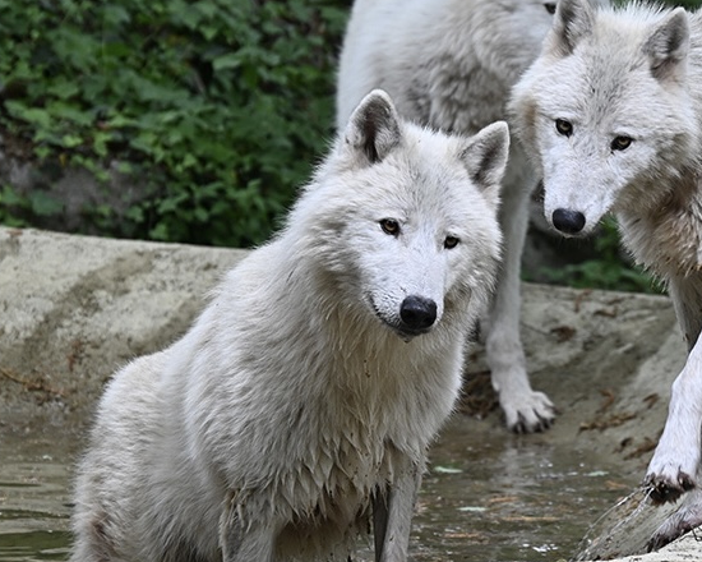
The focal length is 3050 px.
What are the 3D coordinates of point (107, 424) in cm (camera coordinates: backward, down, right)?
(-1058, 50, -84)

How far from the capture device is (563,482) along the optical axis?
14.5 m

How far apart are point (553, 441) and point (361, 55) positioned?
2.70 m

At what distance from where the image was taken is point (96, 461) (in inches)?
415

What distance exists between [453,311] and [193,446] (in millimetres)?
932

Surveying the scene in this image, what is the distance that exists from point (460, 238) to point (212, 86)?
42.0 ft

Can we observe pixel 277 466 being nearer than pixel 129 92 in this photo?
Yes

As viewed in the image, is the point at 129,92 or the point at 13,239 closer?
the point at 13,239

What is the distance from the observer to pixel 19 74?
20669 mm

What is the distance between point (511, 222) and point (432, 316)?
8261 millimetres

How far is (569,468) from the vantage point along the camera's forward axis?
15.1 meters

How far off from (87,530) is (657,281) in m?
2.51

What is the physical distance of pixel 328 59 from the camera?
76.3 feet

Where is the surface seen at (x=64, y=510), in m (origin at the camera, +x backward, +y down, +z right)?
(-12.37, 0.93, -1.16)

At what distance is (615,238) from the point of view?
21338mm

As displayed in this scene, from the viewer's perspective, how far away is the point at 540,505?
13350mm

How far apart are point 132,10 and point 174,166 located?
2587 mm

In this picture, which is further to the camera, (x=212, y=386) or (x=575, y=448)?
(x=575, y=448)

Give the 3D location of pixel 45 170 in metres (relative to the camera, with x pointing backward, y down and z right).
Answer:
(-19.94, -0.72, -1.99)

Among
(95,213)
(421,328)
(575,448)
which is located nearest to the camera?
(421,328)

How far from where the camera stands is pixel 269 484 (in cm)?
932

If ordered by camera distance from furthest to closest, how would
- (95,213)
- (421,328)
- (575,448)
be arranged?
(95,213) → (575,448) → (421,328)

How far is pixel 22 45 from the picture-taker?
2108cm
